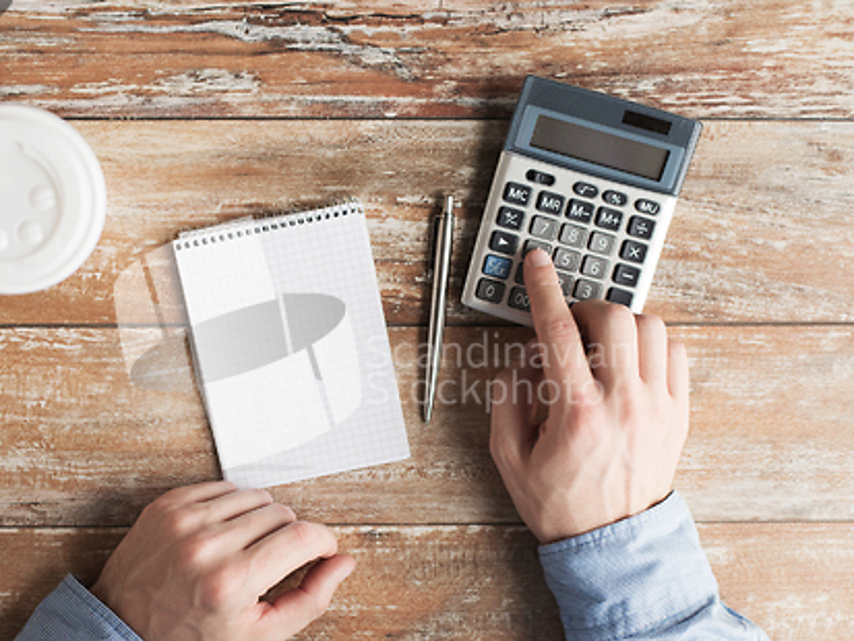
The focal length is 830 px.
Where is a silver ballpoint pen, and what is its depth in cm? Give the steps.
Location: (439, 300)
Edge pixels: (427, 422), (447, 197)
Span in the image = √((447 - 427)² + (422 - 197)²) = 226 px
Real span ≈ 12.6 cm
Depth = focal length × real span / span in the image = 830 × 12.6 / 226 = 46.3 cm
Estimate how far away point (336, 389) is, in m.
0.48
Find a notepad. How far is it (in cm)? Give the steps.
Location: (292, 346)
Edge pixels: (261, 220), (321, 474)
Span in the image = √((321 - 261)² + (474 - 220)²) = 261 px
Real span ≈ 15.0 cm
Depth = focal length × real span / span in the image = 830 × 15.0 / 261 = 47.7 cm
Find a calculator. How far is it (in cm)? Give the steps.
Location: (580, 197)
Edge pixels: (493, 313), (646, 106)
Span in the image = √((646 - 493)² + (313 - 106)²) = 257 px
Real span ≈ 14.1 cm
Depth = focal length × real span / span in the image = 830 × 14.1 / 257 = 45.5 cm
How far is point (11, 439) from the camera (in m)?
0.48
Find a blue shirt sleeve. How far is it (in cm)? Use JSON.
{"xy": [652, 608], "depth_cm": 44.5}
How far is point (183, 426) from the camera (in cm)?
48.0
